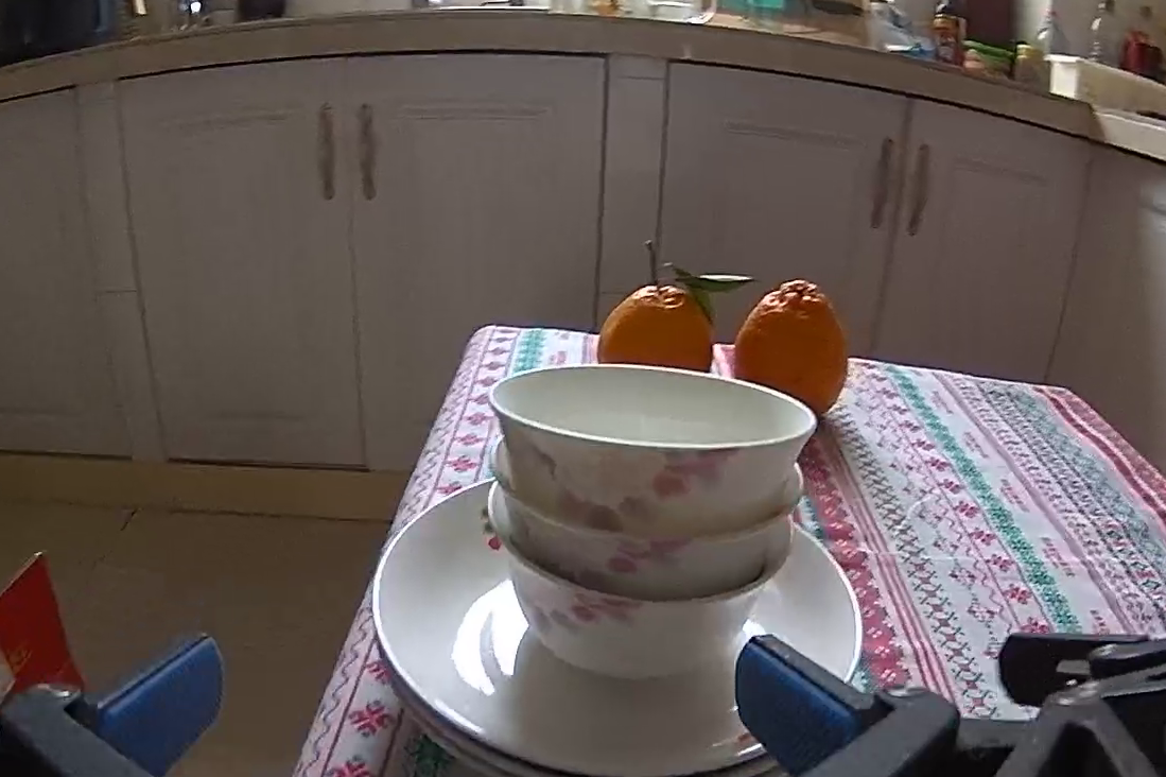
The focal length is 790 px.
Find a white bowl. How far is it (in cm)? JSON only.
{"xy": [614, 447], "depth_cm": 21.5}
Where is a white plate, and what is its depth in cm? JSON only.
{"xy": [455, 634], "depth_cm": 29.1}
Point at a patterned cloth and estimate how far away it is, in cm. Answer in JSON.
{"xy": [979, 510], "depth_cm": 41.7}
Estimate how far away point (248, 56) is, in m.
1.009
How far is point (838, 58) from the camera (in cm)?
93.5
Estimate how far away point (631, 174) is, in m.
1.079
